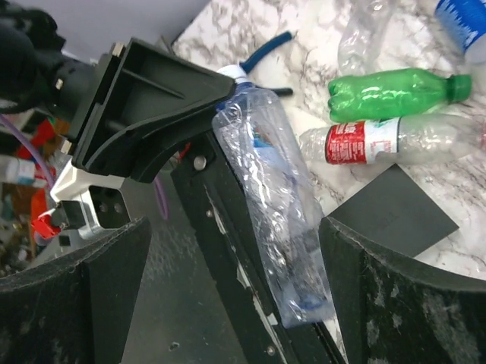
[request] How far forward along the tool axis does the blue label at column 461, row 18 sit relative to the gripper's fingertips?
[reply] 27.0cm
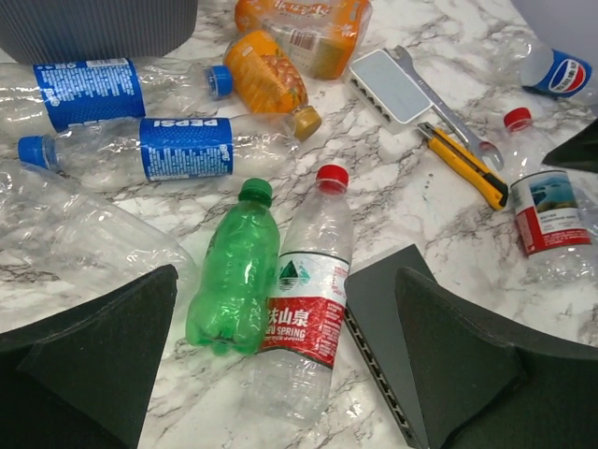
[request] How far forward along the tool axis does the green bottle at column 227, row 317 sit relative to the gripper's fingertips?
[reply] 3.7cm
